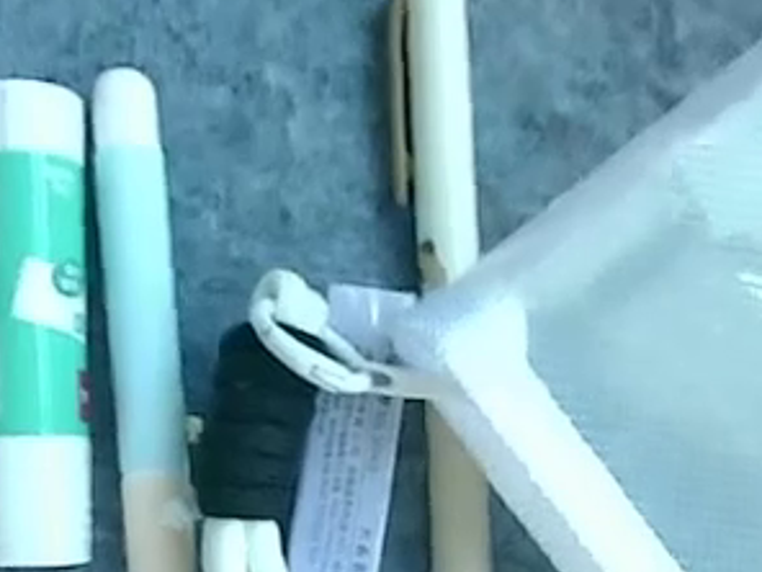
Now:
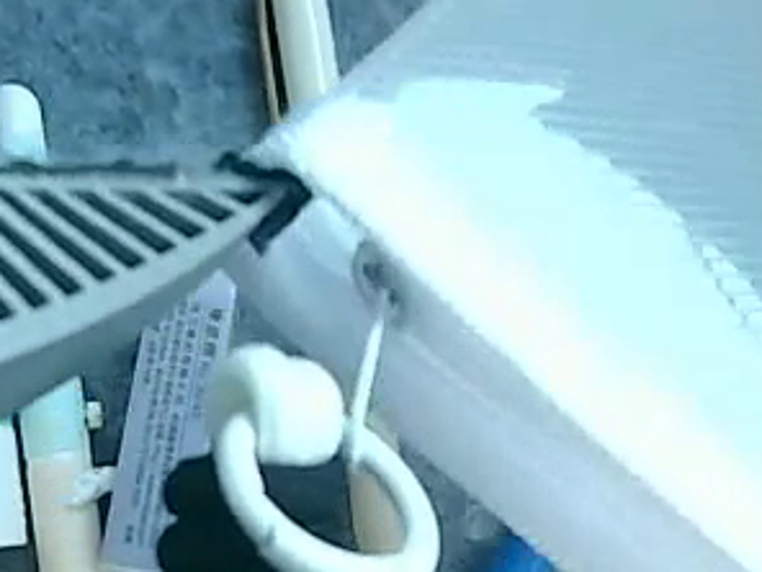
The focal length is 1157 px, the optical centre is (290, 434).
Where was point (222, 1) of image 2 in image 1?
[351, 7]
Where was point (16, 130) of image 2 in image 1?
[124, 122]
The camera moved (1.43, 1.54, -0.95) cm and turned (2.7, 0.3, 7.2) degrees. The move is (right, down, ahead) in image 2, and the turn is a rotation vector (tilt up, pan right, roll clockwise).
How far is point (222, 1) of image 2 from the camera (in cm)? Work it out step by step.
Same point in image 1: (351, 7)
Lens distortion: small
Corrected for the turn = (351, 7) rotated by (-2.7, -0.3, -7.2) degrees = (294, 64)
Shift in x = 294 − 222 = 72 px
Pixels from centre = 294 − 290 = 4 px
Depth = (focal length × move right − pixels from centre × move ahead) ÷ shift = (1157 × 1.43 − 4 × (-0.95)) ÷ 72 = (1654.51 − (-3.8)) ÷ 72 = 1658.31 ÷ 72 = 23.0 cm
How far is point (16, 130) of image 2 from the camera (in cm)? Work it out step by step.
Same point in image 1: (124, 122)
Lens distortion: small
Corrected for the turn = (124, 122) rotated by (-2.7, -0.3, -7.2) degrees = (86, 203)
Shift in y = 203 − 130 = 73 px
Pixels from centre = 203 − 434 = -231 px
Depth = (focal length × move down − pixels from centre × move ahead) ÷ shift = (1157 × 1.54 − (-231) × (-0.95)) ÷ 73 = (1781.78 − 219.45) ÷ 73 = 1562.33 ÷ 73 = 21.4 cm
